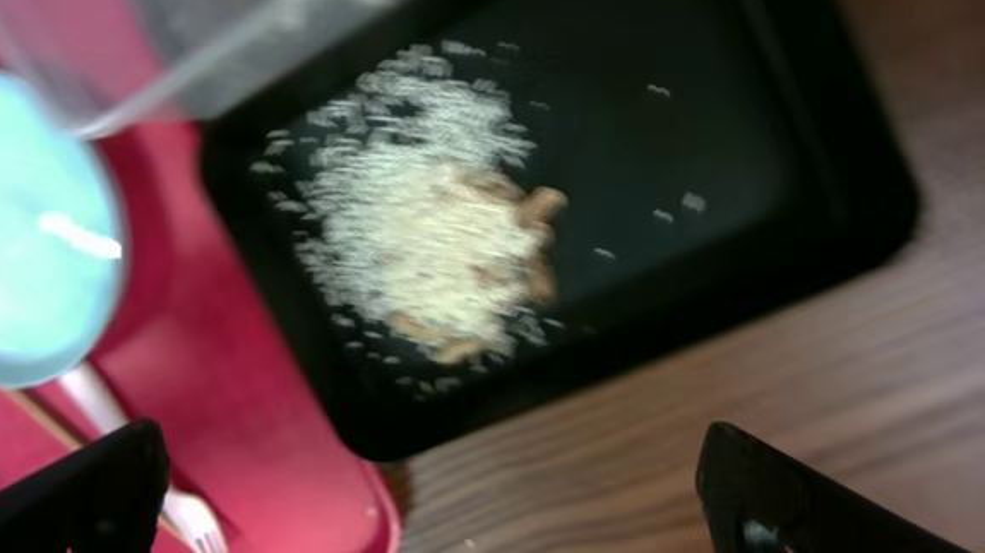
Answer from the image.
(1) Looking down from my wrist, is the round pale blue plate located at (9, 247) off to my left?
Solution: yep
(2) In the approach direction, what's the distance between the fingertips and the round pale blue plate? Tell me briefly.
Solution: 8.8 inches forward.
